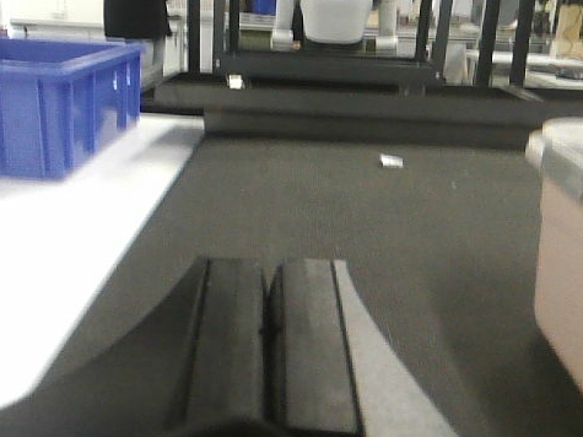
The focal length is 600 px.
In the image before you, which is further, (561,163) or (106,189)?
(106,189)

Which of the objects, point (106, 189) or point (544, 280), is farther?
point (106, 189)

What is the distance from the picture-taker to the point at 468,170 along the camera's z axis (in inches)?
35.45

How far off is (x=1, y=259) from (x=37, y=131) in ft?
0.771

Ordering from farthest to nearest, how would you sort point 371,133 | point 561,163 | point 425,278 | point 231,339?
1. point 371,133
2. point 425,278
3. point 561,163
4. point 231,339

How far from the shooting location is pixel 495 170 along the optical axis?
0.913 metres

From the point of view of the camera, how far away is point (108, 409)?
69mm

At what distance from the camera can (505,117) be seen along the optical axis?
102.7 centimetres

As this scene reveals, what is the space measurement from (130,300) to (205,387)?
42.1 cm

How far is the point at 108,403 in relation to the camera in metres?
0.070

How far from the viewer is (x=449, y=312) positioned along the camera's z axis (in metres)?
0.490

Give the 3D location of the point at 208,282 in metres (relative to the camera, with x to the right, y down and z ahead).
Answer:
(-0.014, 0.011, 0.104)

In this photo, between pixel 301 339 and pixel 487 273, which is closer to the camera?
pixel 301 339

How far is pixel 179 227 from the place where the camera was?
25.38 inches

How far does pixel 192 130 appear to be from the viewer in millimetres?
1066

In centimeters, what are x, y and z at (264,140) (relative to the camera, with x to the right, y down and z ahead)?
(-4.5, -12.9, 99.0)

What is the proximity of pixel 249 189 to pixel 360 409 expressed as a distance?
0.679 m

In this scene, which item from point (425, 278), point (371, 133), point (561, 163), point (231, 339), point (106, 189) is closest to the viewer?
point (231, 339)

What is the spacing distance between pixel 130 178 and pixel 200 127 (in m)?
0.292

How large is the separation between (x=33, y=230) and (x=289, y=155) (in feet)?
1.277

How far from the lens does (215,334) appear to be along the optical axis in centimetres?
9.0

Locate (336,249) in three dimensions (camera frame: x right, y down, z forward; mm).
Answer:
(40, 28, 551)
